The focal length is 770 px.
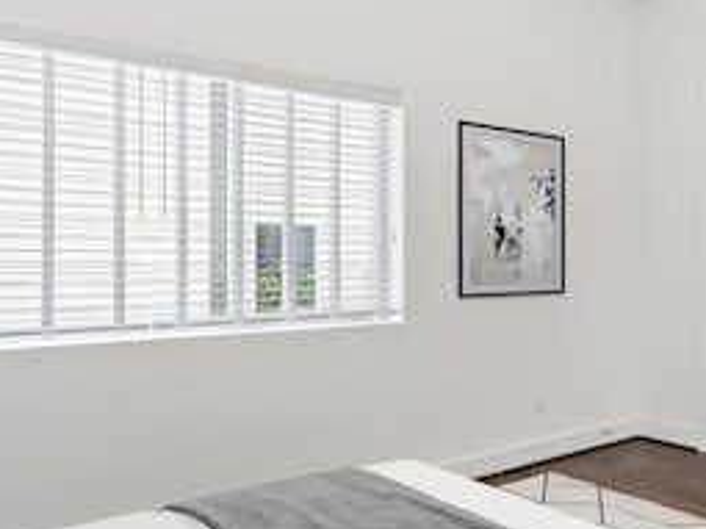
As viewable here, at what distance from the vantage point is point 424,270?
396cm

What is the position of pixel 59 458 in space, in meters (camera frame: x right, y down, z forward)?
(-1.05, 0.72, 3.00)

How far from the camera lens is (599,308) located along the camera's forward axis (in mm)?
4754

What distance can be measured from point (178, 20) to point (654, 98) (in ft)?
10.3

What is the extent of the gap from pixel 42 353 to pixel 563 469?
2.78 metres

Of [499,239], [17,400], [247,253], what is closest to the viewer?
[17,400]

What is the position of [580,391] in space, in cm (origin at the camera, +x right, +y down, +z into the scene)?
(143, 79, 463)

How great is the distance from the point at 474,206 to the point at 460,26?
0.95 meters

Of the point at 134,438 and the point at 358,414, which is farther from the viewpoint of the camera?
the point at 358,414

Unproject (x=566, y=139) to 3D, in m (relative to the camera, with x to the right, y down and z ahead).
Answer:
(1.31, -0.75, 4.57)

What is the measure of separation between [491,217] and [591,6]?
1610mm

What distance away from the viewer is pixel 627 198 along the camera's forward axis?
491 cm

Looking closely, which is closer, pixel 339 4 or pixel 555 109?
pixel 339 4

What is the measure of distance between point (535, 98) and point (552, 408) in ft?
6.01

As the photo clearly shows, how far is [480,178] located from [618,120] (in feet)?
4.40

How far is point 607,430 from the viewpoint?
187 inches

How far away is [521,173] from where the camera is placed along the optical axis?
4.32 m

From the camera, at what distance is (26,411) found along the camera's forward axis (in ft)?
9.67

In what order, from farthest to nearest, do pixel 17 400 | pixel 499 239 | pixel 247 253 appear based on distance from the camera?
pixel 499 239, pixel 247 253, pixel 17 400

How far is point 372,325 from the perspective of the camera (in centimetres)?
378

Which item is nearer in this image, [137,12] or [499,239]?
[137,12]

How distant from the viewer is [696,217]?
4.63m

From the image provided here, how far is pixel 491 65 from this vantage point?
4215 mm
